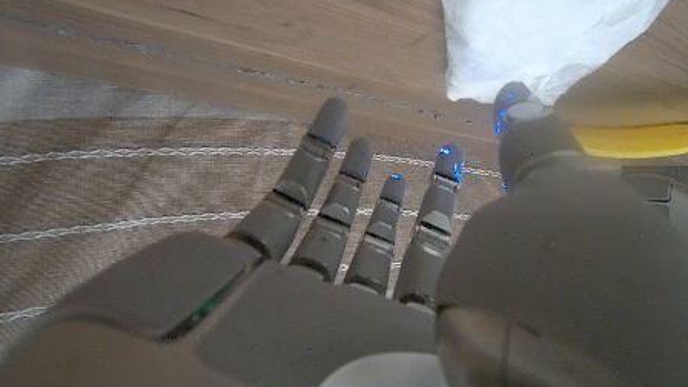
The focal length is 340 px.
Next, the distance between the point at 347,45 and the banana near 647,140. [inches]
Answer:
around 14.7 in
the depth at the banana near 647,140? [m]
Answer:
around 0.366 m
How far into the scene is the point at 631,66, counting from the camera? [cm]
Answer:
around 23.5 cm
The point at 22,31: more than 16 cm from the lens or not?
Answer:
yes
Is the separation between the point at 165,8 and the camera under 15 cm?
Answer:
no
